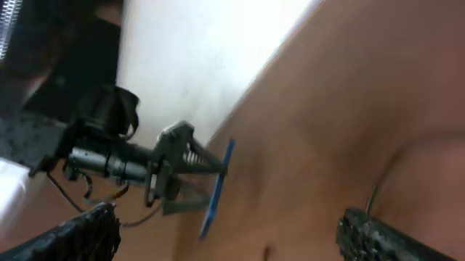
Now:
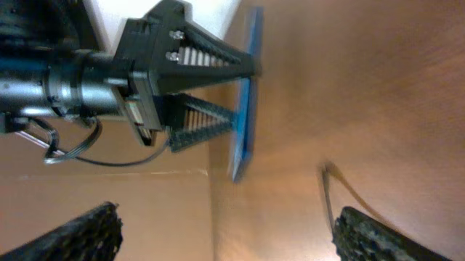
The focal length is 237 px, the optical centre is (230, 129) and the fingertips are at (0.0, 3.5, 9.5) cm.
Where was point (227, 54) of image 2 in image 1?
[210, 159]
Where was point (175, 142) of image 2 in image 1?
[167, 207]
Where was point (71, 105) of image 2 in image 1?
[117, 171]
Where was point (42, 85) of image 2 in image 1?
[105, 157]
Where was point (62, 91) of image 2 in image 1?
[115, 163]
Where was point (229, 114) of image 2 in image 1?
[205, 196]
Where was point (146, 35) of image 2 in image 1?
[171, 142]
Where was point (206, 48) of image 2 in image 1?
[200, 154]
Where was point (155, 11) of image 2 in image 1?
[177, 131]
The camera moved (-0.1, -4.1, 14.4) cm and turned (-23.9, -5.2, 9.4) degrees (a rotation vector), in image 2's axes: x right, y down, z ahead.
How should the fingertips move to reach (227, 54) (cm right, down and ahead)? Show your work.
Match in image 1: (210, 159)
Lens distortion: small
Without the rotation = (210, 159) rotated by (23.9, 5.2, -9.4) degrees = (228, 60)
Disparity in y = 60 − 54 = 6 px, too small to triangulate
Depth by eye ≈ 17.3 cm
Right of the camera = (x − centre x) × depth / focal length = (227 − 230) × 17.3 / 237 = -0.2 cm
Down from the camera = (y − centre y) × depth / focal length = (54 − 129) × 17.3 / 237 = -5.5 cm
From the fingertips = (right, down, depth) − fingertips = (-0.2, -5.5, 17.3) − (0.0, 3.5, 9.5) = (-0.2, -9.0, 7.8) cm
Would the fingertips close on that exact spot? no
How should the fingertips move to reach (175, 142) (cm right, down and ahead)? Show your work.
Match in image 1: (167, 207)
Lens distortion: small
Without the rotation = (167, 207) rotated by (23.9, 5.2, -9.4) degrees = (197, 112)
Disparity in y = 112 − 142 = -30 px
Pixels from centre = 112 − 129 = -17 px
Depth = (focal length × move down − pixels from centre × move ahead) / disparity = (237 × (-4.1) − (-17) × 14.4) / (-30) = (-971.7 − (-244.8)) / (-30) = -726.9 / (-30) = 24.2 cm
Right of the camera = (x − centre x) × depth / focal length = (175 − 230) × 24.2 / 237 = -5.6 cm
Down from the camera = (y − centre y) × depth / focal length = (142 − 129) × 24.2 / 237 = 1.3 cm
From the fingertips = (right, down, depth) − fingertips = (-5.6, 1.3, 24.2) − (0.0, 3.5, 9.5) = (-5.6, -2.2, 14.7) cm
Would the fingertips close on that exact spot? no
